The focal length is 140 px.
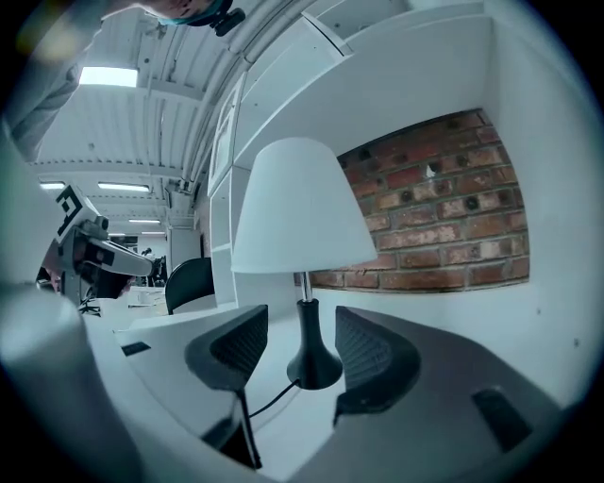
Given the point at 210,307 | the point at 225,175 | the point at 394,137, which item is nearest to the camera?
the point at 394,137

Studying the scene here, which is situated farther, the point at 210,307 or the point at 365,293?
the point at 210,307

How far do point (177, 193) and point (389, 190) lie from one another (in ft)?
12.72

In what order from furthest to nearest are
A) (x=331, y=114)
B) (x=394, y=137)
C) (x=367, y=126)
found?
(x=394, y=137) → (x=367, y=126) → (x=331, y=114)

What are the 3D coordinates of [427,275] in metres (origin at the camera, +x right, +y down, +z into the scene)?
(0.331, 0.097, 0.305)

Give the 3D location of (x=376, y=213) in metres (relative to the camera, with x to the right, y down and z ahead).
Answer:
(0.222, -0.079, 0.403)

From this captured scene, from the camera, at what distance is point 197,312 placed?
0.48 m

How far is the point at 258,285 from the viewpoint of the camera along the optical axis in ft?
1.36

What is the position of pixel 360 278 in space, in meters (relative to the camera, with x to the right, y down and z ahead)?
(0.188, 0.127, 0.436)

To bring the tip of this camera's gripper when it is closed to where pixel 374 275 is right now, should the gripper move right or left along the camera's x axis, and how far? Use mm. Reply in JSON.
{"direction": "right", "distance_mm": 227}

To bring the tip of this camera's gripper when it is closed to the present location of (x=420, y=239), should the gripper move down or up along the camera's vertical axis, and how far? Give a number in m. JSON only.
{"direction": "up", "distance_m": 0.055}

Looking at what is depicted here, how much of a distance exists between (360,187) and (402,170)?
0.14 m

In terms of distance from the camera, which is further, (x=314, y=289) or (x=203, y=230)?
(x=203, y=230)

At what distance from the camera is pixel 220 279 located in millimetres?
562

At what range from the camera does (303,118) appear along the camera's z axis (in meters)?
0.26

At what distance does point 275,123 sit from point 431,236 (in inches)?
18.71

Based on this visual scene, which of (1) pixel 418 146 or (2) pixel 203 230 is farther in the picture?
(2) pixel 203 230

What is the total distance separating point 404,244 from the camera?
35.0cm

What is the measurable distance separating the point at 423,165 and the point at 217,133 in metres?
0.89

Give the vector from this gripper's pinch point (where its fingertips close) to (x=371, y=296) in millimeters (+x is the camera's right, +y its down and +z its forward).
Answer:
(184, 95, 230)

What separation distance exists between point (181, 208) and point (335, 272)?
389.0 centimetres

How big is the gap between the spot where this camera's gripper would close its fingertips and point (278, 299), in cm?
39.6

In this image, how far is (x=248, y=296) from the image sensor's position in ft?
1.27

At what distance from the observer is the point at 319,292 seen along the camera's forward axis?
1.462 feet

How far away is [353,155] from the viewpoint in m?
0.44

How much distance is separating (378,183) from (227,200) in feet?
2.07

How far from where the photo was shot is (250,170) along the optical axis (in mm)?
442
